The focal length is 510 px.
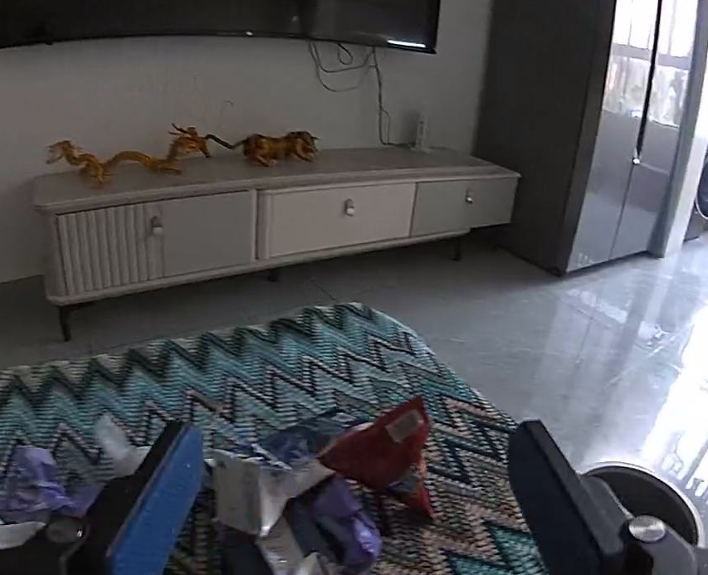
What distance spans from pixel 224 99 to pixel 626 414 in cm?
156.3

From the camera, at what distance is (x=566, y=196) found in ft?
6.418

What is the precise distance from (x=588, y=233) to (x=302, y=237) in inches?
48.48

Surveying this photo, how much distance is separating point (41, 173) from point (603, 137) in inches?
79.82

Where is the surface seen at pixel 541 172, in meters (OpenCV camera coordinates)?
(0.800, -0.493, 2.038)

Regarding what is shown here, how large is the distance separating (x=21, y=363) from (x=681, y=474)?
1.763 meters

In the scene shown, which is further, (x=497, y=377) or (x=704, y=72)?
(x=704, y=72)

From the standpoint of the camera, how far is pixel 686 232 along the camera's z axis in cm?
284.6

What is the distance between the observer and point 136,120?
1.418 meters

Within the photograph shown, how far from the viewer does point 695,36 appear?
1.986m

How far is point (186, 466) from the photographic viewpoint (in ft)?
0.328

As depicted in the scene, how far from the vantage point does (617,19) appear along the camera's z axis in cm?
158.3

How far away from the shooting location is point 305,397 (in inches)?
19.13

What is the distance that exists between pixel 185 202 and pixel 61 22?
66.5cm

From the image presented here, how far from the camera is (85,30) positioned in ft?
3.855

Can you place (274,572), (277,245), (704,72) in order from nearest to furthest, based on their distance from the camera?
(274,572), (277,245), (704,72)

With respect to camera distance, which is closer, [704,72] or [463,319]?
[463,319]

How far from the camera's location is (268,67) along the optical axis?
1598mm

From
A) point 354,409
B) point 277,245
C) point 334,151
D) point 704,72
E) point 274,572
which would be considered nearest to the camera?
point 274,572

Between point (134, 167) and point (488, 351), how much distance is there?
121.8 centimetres

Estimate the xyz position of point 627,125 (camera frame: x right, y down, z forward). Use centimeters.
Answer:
(117.4, -69.6, 188.4)

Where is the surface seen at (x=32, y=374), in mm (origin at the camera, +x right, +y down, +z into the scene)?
(-330, 89, 444)

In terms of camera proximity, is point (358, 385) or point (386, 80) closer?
point (358, 385)
